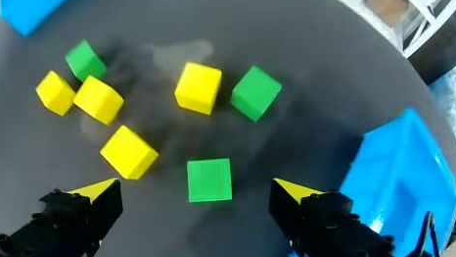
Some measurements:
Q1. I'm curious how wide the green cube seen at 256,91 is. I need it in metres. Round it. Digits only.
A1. 0.03

